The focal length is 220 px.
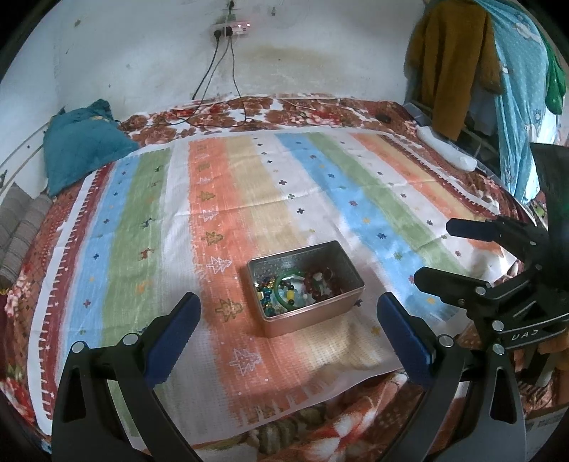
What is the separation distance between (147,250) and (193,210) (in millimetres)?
133

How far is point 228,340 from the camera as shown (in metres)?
0.261

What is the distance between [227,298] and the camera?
1.014 feet

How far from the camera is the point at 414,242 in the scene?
434 millimetres

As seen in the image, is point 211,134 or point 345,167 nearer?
point 345,167

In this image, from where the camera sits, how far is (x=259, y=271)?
31.2 centimetres

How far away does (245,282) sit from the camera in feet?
1.102

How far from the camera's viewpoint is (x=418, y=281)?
0.400ft

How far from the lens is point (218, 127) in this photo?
77.0cm

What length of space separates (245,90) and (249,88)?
0.023 m

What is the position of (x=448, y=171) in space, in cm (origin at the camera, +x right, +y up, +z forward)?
(73.8, 29.3, 77.6)

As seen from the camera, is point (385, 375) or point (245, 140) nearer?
point (385, 375)

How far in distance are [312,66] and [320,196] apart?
2.947 feet

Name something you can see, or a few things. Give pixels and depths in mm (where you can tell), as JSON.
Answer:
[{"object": "dark red bead bracelet", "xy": [318, 284]}, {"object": "floral bedspread", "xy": [320, 430]}, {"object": "green bangle", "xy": [286, 278]}, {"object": "open rectangular metal tin", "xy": [350, 272], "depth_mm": 299}, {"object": "teal pillow", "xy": [82, 142]}, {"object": "striped cloth", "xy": [228, 199], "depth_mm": 478}]

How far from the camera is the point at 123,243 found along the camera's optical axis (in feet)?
1.165

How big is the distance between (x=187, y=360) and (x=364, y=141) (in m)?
0.934

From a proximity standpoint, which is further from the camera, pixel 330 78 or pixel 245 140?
pixel 330 78

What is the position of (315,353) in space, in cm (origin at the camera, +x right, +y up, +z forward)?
(3.7, -16.0, 26.4)
